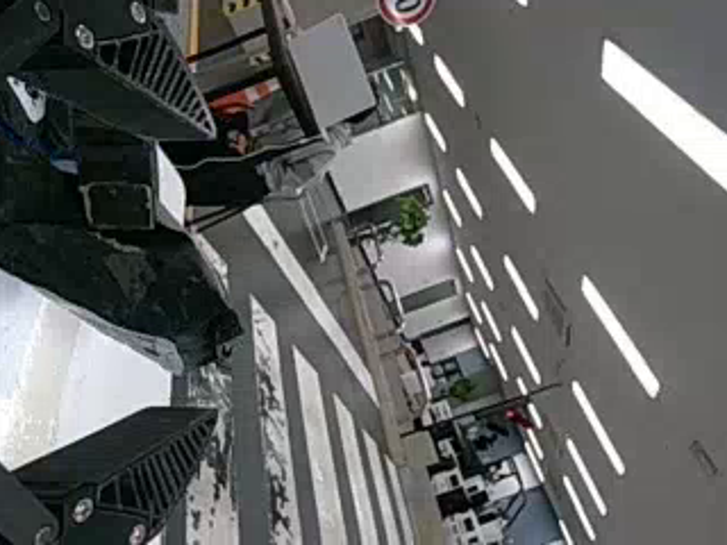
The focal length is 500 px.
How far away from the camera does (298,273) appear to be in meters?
5.124

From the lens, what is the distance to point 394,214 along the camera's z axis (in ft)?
28.205

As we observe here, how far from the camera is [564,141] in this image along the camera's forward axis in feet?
13.568

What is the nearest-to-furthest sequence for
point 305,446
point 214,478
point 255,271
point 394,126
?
point 214,478, point 305,446, point 255,271, point 394,126

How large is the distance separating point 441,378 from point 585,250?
4.986m

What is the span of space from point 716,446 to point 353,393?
11.233 ft

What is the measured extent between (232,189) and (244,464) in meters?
1.343

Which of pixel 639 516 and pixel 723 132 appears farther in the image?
pixel 639 516

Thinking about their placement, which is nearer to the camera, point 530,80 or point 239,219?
point 239,219

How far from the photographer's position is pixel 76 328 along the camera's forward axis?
0.519 metres

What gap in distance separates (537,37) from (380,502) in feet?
14.934

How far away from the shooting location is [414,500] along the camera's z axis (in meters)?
6.567

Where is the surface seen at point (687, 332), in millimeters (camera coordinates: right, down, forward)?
(2210, 412, 3220)

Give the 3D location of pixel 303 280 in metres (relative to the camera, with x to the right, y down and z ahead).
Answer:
(-0.624, 0.083, 5.239)

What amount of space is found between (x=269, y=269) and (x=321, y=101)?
2.401 m

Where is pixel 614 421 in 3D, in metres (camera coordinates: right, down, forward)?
(2.799, 1.662, 5.320)

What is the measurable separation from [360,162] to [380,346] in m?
3.119

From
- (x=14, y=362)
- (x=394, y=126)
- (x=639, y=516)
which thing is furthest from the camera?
(x=394, y=126)

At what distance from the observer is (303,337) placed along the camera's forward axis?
4.407 metres

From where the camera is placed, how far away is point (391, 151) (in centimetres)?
840.4

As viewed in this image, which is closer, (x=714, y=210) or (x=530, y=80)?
(x=714, y=210)

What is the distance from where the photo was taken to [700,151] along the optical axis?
238.4 centimetres

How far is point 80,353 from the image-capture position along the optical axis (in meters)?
0.512
